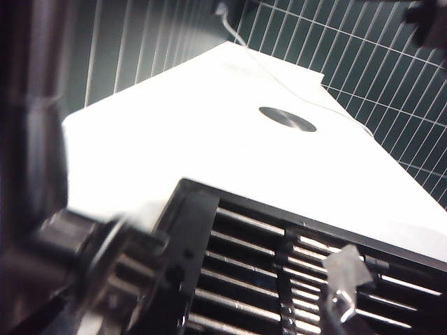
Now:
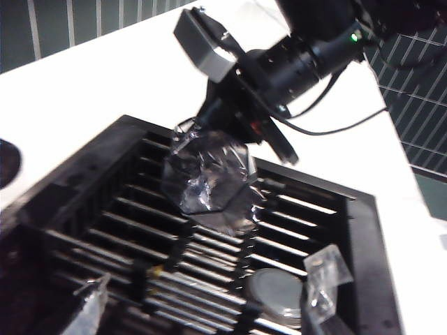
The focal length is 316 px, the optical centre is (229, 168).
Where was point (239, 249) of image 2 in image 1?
out of view
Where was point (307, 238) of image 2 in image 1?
[408, 327]
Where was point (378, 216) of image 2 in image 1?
out of view
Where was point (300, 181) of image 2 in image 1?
[399, 258]
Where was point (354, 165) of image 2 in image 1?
[423, 235]
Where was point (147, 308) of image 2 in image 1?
out of view
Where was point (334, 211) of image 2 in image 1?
[439, 294]
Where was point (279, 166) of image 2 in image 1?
[368, 240]
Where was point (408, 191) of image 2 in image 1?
out of view
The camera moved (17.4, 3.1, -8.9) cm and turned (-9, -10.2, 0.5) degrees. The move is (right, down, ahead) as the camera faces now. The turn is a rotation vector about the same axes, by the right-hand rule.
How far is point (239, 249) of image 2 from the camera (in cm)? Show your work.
Same point in image 1: out of view, so can't triangulate
Estimated depth ≈ 41.5 cm
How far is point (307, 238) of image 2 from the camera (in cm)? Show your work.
Same point in image 1: (408, 327)
Lens distortion: small
With the camera's turn undone = (408, 327) rotated by (9, 10.2, -0.5) degrees = (477, 282)
Shift in x = 477 − 307 = 170 px
Pixels from centre = 477 − 229 = 248 px
Depth = (focal length × move right − pixels from centre × move ahead) / shift = (316 × 17.4 − 248 × (-8.9)) / 170 = (5498.4 − (-2207.2)) / 170 = 7705.6 / 170 = 45.3 cm
